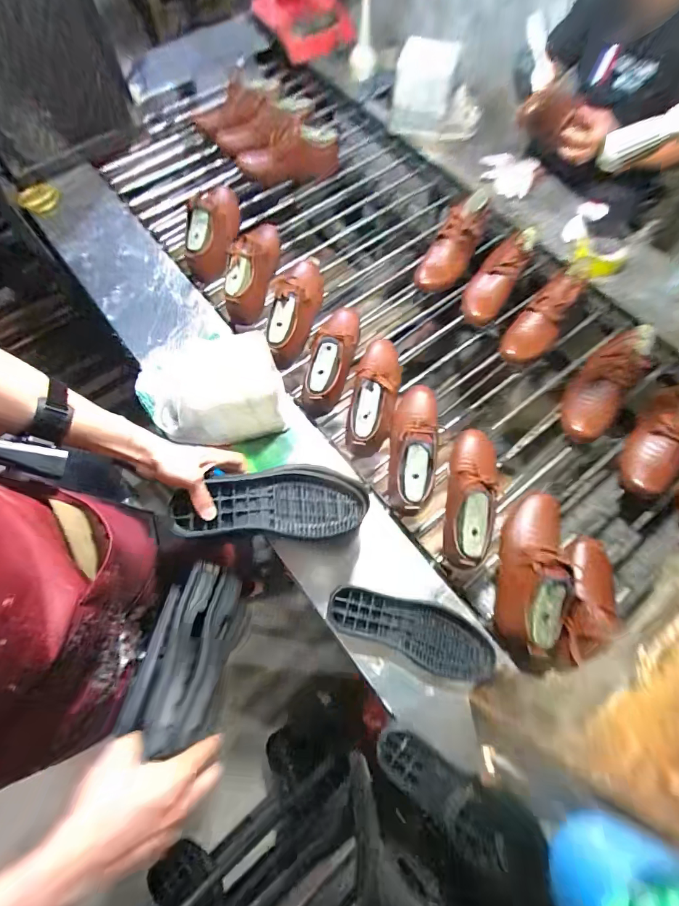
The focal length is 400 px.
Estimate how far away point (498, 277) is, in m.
0.902
